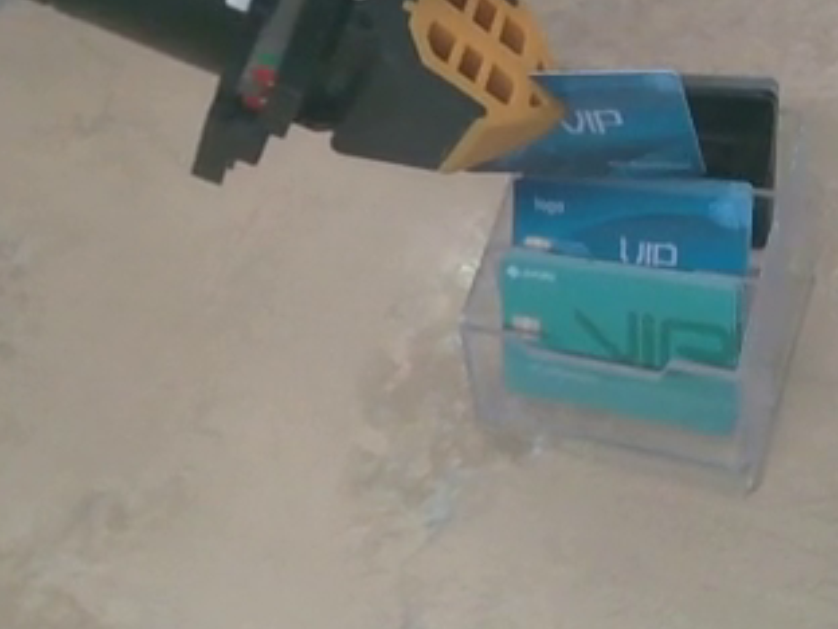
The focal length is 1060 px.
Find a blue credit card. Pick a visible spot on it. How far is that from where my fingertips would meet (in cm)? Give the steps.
Where the fingertips would meet: pixel (442, 579), depth ≈ 9.4 cm
Blue credit card: pixel (688, 224), depth ≈ 36.5 cm
Forward = object depth - fingertip depth = 36.5 - 9.4 = 27.1 cm
Right of the fingertips ≈ 8.7 cm
Down from the fingertips ≈ -2.5 cm
Straight-line distance = sqrt(forward^2 + right^2 + down^2) = sqrt(27.1^2 + 8.7^2 + (-2.5)^2) = 28.6 cm
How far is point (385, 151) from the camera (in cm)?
32.8
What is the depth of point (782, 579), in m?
0.328
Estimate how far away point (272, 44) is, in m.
0.275
